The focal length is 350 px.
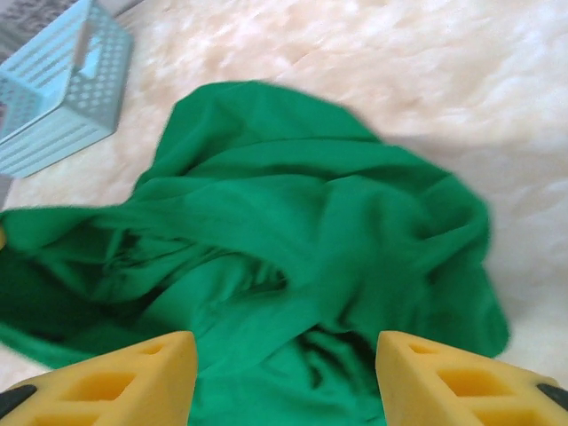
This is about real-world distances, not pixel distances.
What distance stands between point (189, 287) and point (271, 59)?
261mm

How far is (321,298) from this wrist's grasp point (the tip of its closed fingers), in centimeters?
7.5

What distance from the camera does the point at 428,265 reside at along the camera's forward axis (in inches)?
6.82

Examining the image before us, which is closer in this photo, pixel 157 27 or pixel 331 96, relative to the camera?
pixel 331 96

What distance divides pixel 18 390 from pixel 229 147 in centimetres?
28.7

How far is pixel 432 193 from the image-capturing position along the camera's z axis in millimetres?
205

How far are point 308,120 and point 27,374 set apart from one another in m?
0.451

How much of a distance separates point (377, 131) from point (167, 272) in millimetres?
197

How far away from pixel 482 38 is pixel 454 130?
7.8 centimetres

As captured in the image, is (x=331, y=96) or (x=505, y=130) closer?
(x=505, y=130)

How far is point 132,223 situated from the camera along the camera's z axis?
237mm

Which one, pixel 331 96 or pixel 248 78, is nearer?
pixel 331 96

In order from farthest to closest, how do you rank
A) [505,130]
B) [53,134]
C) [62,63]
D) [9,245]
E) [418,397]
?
[62,63]
[53,134]
[505,130]
[9,245]
[418,397]

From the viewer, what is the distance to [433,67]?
0.274m

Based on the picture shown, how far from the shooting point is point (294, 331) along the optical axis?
168mm

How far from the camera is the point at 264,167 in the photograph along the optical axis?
0.969ft

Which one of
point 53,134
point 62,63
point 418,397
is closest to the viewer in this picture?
point 418,397

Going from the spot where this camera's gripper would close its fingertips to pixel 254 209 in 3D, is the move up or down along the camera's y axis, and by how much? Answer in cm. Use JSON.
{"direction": "up", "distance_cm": 4.0}

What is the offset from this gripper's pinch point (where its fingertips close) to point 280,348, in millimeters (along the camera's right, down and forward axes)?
(-2, 31, 83)

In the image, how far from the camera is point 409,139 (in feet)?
0.869

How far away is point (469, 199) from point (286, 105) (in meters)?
0.185

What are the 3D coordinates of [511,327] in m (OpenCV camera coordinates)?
(0.129, 0.063, 0.196)

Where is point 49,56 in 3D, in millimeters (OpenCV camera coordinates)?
(-410, -280, 603)

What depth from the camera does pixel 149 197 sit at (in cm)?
25.7

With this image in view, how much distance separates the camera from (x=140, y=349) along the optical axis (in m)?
0.078

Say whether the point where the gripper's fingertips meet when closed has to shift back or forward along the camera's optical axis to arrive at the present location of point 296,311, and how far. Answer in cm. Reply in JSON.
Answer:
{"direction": "forward", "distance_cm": 7.6}

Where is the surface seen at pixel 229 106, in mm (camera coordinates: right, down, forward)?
(-53, -107, 338)
